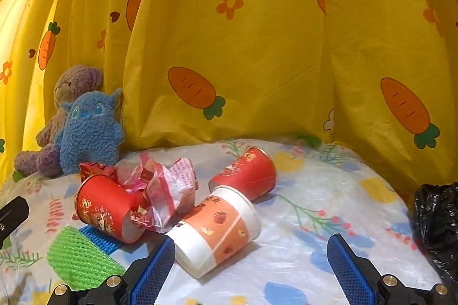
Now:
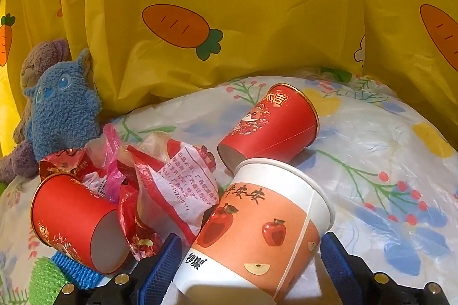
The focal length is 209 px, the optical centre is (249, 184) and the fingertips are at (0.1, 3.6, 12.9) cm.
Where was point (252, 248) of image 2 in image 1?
[207, 223]
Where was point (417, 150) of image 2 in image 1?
[358, 197]
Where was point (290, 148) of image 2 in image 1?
[255, 189]
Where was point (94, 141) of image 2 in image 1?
[121, 162]
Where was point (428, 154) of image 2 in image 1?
[368, 200]
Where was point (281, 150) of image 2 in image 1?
[248, 189]
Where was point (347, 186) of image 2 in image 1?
[292, 216]
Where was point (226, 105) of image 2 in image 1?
[219, 157]
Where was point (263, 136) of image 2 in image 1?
[237, 178]
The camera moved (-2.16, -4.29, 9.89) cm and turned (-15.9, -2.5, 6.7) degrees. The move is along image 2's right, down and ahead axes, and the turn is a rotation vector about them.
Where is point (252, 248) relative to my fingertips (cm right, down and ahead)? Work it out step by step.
In image 1: (207, 223)
Lens distortion: small
With the camera's turn undone = (207, 223) rotated by (15.9, 2.5, -6.7) degrees = (218, 169)
Parallax in y = 169 − 248 = -79 px
Pixels from centre = 169 − 184 = -15 px
Depth = (focal length × move down − pixels from centre × move ahead) / parallax = (209 × (-4.29) − (-15) × 9.89) / (-79) = (-896.61 − (-148.35)) / (-79) = -748.26 / (-79) = 9.5 cm
Right of the camera = (x − centre x) × depth / focal length = (252 − 249) × 9.5 / 209 = 0.1 cm
Down from the camera = (y − centre y) × depth / focal length = (248 − 184) × 9.5 / 209 = 2.9 cm
From the fingertips = (right, down, depth) − fingertips = (0.1, 2.9, 9.5) − (0.1, 3.6, 12.9) = (0.0, -0.7, -3.4) cm
If I closed now, would that point be between the fingertips? maybe
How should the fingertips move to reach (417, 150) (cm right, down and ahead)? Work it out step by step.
In image 1: (358, 197)
Lens distortion: too large to triangulate
Estimated depth ≈ 19.8 cm
Right of the camera ≈ 21.2 cm
Down from the camera ≈ -4.4 cm
From the fingertips = (right, down, depth) − fingertips = (21.2, -4.4, 19.8) − (0.1, 3.6, 12.9) = (21.1, -8.0, 6.9) cm
If I closed now, would that point be between the fingertips? no
